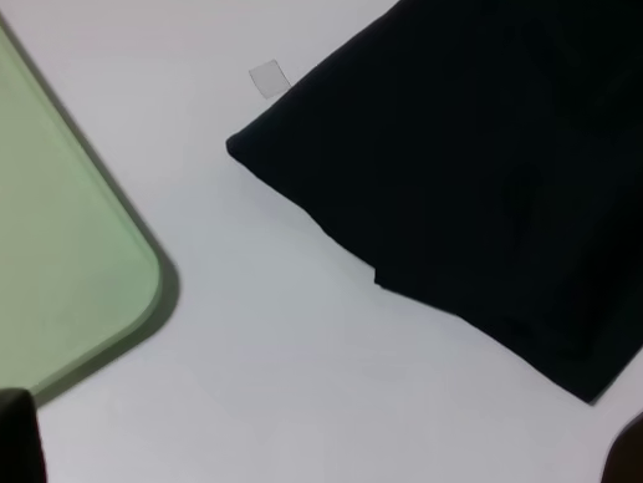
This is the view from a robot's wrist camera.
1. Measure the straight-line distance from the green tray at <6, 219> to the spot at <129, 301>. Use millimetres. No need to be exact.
about 99 millimeters
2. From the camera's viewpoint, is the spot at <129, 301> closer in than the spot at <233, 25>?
yes
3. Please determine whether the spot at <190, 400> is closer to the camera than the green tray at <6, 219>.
yes
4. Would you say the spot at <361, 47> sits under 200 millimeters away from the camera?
no
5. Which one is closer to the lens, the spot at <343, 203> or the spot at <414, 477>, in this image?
the spot at <414, 477>
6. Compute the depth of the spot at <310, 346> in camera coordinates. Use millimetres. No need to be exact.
about 387 millimeters
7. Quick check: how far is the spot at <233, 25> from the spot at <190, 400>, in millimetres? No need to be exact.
about 258 millimeters
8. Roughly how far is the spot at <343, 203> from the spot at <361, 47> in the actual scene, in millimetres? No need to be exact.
about 108 millimeters
